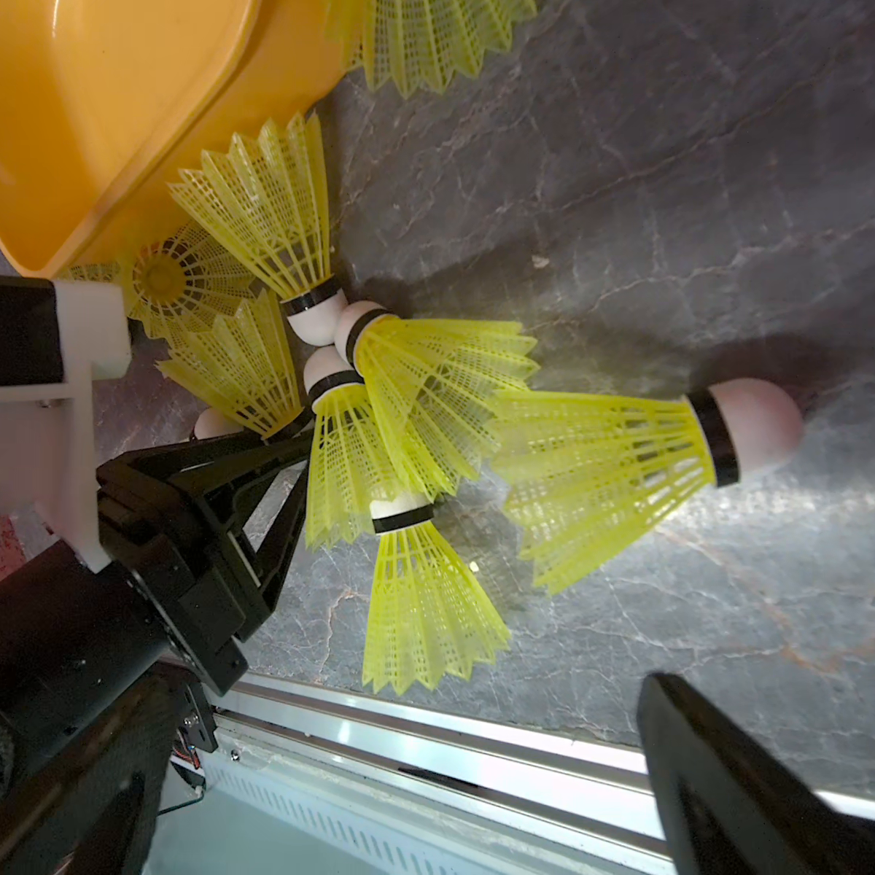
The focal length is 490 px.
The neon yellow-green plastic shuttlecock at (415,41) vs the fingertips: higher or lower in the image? Higher.
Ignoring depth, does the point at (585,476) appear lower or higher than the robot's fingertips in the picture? Higher.
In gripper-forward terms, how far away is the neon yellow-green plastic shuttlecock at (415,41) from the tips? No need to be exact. Roughly 13 centimeters.
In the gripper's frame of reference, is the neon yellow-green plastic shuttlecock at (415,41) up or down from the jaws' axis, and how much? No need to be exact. Up by 12 centimeters.
